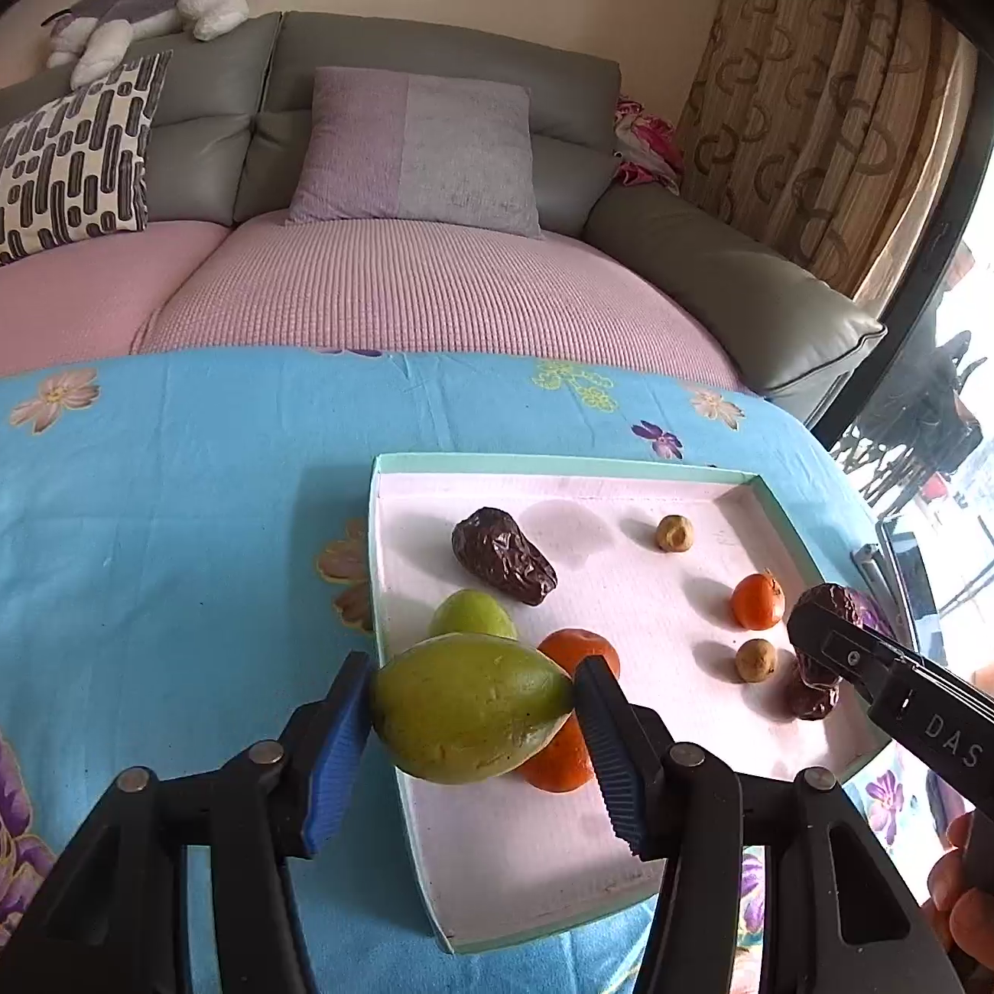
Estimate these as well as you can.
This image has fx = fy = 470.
Before I pick it up, is the dark date at (490,543) wider than 20 millimetres? Reply YES or NO. Answer: YES
Measure longest side of the dark date at (490,543). A rough figure will do. Spell it out. Answer: Fifty-four millimetres
distance camera the green fruit at (464,706)
A rough figure will do. Spell it out. Answer: Ninety-seven millimetres
Guess how far the tray is from the lens. A rough figure will do. Spell it out. Answer: One hundred fifty-eight millimetres
